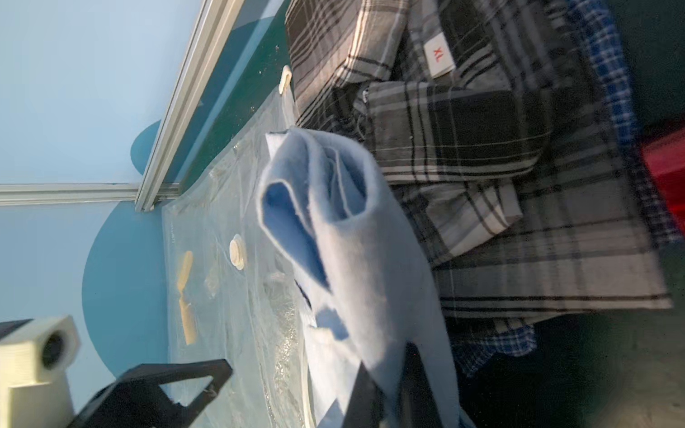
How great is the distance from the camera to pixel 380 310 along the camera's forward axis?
0.08 meters

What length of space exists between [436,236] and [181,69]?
0.43m

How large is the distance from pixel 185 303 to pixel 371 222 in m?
0.82

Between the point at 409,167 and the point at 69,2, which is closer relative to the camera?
the point at 409,167

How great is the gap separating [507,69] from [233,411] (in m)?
0.62

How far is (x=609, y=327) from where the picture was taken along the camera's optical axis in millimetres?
143

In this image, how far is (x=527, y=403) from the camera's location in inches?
6.96

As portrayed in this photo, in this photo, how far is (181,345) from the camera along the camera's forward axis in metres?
0.80

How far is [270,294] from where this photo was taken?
1.422ft

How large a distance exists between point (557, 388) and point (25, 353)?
11.54 inches

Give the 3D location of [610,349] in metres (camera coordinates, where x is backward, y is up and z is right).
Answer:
(-0.144, -0.065, 0.137)

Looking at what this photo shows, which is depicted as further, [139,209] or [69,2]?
[139,209]

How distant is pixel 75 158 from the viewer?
696 mm

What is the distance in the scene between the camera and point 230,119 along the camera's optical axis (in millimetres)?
539

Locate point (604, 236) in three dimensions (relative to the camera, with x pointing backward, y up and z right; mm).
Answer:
(-117, -9, 111)

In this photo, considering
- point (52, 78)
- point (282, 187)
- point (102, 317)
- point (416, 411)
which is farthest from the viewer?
point (102, 317)

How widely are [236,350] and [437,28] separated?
1.765 ft

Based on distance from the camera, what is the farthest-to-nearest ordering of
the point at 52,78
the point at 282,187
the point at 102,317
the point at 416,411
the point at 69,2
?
the point at 102,317 > the point at 52,78 > the point at 69,2 > the point at 282,187 > the point at 416,411

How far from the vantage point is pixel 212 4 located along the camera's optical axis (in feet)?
1.13

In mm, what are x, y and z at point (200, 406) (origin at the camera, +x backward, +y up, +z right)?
(-255, -140, -108)

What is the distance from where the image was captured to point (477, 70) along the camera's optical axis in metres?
0.15

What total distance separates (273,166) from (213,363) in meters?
0.23

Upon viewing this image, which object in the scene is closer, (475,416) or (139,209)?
(475,416)
